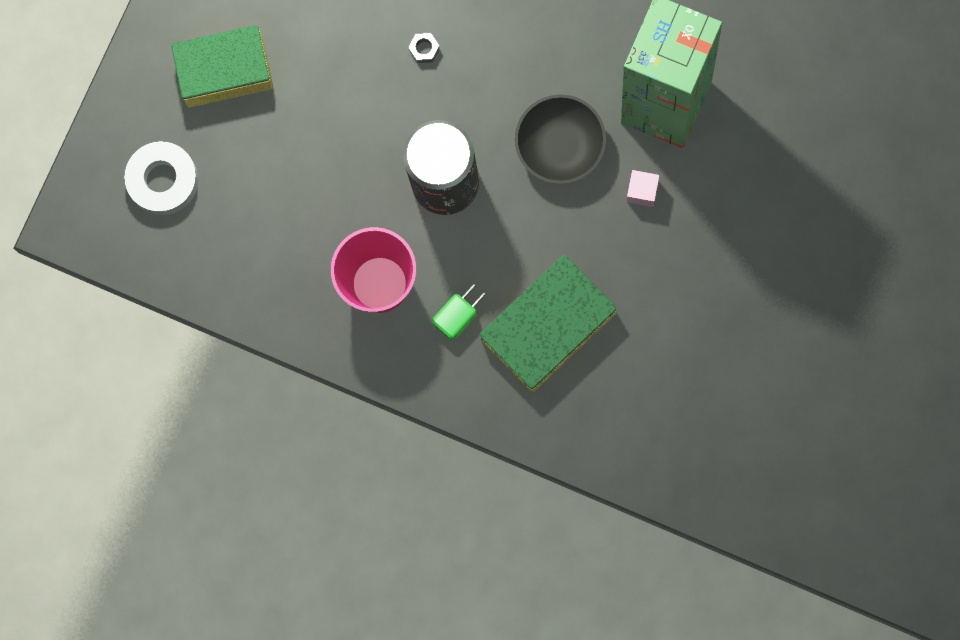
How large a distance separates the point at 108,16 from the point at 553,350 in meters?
1.158

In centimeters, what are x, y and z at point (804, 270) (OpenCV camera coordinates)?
(31.2, -4.8, 250.9)

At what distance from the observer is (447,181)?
2.413 metres

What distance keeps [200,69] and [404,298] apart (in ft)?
0.998

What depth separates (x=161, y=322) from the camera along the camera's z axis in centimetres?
333.2

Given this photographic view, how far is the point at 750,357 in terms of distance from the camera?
2.497m

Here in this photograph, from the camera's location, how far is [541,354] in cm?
248.0

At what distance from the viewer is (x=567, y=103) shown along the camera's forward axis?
2.527 metres

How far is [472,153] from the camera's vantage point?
7.937 feet

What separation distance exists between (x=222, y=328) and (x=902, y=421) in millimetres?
658

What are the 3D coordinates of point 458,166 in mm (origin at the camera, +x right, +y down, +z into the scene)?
(-20, -142, 2415)

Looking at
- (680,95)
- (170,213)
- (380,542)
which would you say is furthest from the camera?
(380,542)

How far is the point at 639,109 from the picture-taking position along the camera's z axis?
245.6cm

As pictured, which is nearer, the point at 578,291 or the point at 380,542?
the point at 578,291

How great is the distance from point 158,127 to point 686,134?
517 millimetres

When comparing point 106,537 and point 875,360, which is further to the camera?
point 106,537

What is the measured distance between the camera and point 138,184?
2.531 m

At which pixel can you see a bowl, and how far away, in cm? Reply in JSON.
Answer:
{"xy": [560, 139], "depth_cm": 253.6}
